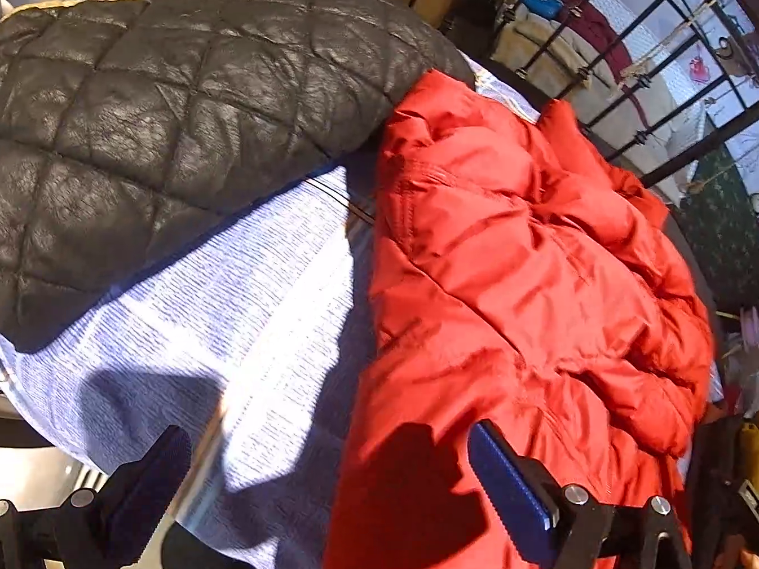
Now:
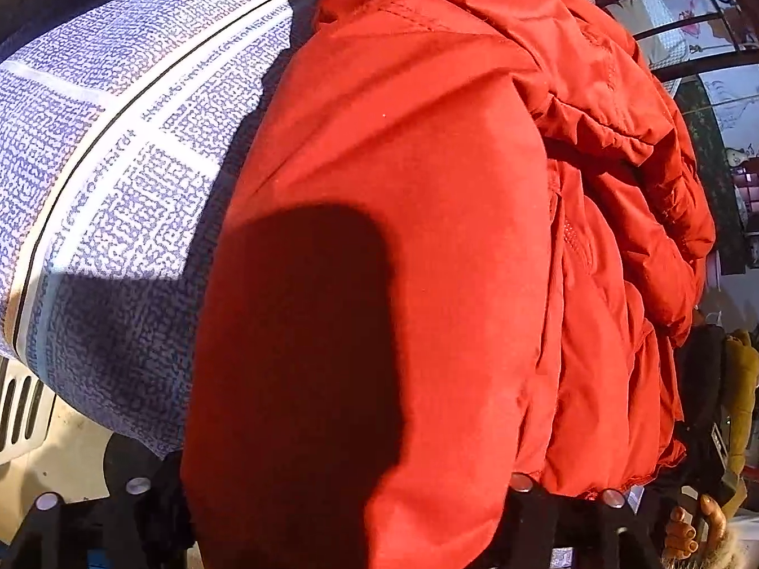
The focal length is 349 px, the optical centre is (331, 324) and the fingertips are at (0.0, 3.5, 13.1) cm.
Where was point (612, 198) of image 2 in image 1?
[597, 378]
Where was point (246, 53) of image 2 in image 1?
[321, 319]
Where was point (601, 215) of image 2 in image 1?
[590, 390]
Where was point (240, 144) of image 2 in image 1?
[323, 401]
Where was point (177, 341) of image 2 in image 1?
[288, 523]
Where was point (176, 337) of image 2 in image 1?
[287, 521]
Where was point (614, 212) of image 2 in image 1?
[600, 386]
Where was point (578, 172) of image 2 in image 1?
[564, 375]
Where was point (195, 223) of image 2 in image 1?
[297, 458]
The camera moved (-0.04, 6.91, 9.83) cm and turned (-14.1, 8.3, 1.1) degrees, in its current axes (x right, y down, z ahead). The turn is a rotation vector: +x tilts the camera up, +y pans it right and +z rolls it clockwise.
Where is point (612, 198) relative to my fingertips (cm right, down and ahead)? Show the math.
In image 1: (597, 378)
Lens distortion: too large to triangulate
Depth: about 17.6 cm
Right of the camera: about 20.2 cm
Down from the camera: about -9.1 cm
From the fingertips = (right, down, depth) - fingertips = (20.2, -9.1, 17.6) - (0.0, 3.5, 13.1) = (20.2, -12.6, 4.5) cm
Between the fingers? no
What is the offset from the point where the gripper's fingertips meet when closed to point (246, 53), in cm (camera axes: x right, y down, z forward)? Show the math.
In image 1: (321, 319)
Lens distortion: too large to triangulate
Depth: about 12.4 cm
Right of the camera: about -4.0 cm
Down from the camera: about -12.8 cm
From the fingertips = (right, down, depth) - fingertips = (-4.0, -12.8, 12.4) - (0.0, 3.5, 13.1) = (-4.0, -16.3, -0.7) cm
Between the fingers? no
